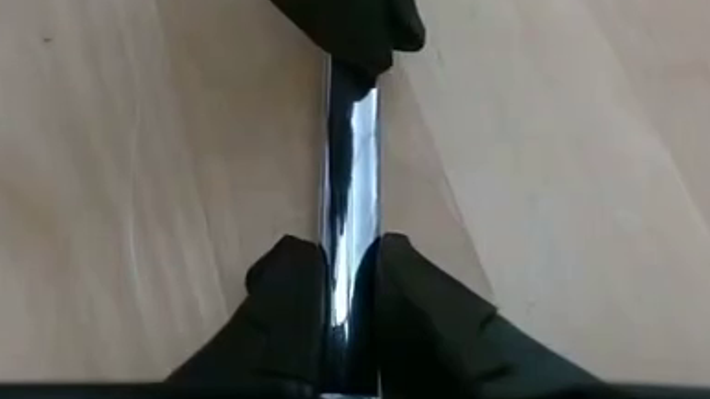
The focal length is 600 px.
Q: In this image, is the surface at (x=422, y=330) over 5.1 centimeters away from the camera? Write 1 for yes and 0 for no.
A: 1
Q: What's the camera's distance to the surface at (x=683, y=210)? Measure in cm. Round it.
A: about 11 centimeters
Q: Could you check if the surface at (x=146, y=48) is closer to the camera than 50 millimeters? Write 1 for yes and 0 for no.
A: 0
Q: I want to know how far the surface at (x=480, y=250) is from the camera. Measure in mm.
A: about 105 millimeters
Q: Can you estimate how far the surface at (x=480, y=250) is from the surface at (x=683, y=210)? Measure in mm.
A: about 37 millimeters
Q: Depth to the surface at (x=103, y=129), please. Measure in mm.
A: about 109 millimeters
